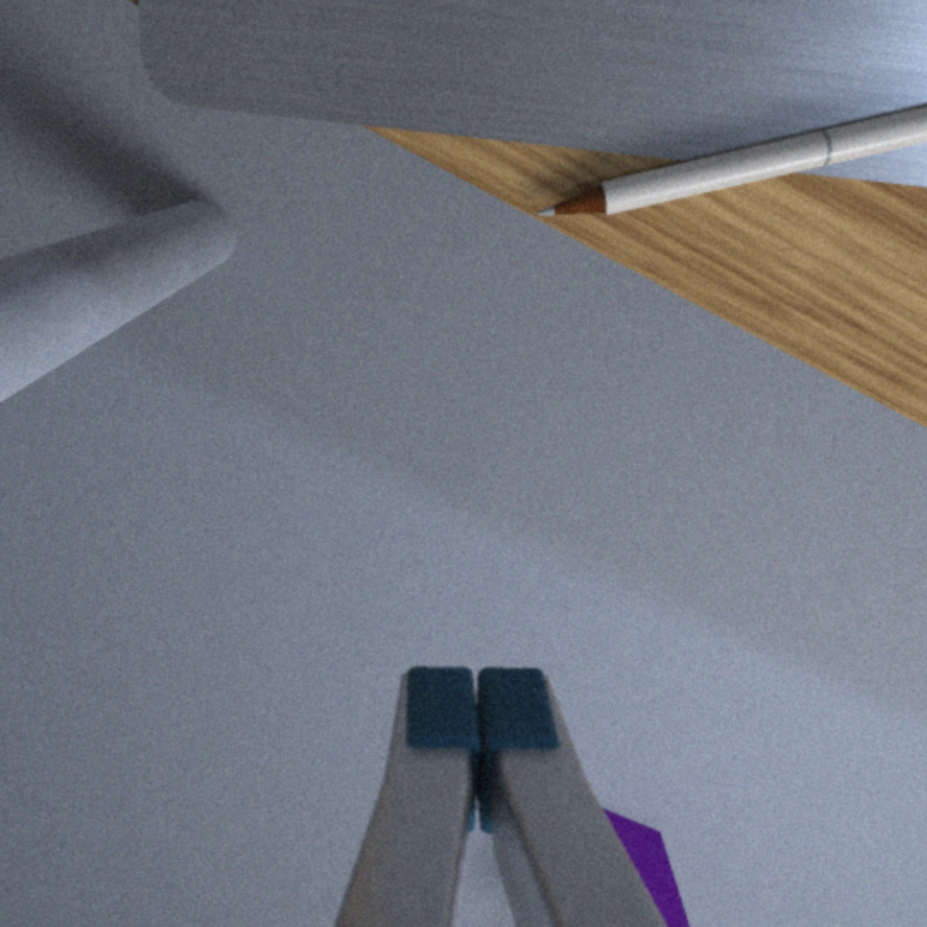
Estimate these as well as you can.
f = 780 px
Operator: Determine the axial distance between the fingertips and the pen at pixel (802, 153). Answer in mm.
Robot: 124mm
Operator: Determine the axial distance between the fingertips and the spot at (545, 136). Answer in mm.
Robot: 135mm
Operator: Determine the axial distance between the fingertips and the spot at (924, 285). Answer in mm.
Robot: 131mm
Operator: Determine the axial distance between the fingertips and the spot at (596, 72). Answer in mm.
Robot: 135mm
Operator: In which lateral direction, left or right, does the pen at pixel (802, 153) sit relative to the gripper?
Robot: right
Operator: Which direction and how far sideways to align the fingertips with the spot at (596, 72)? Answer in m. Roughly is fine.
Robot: right: 0.04m
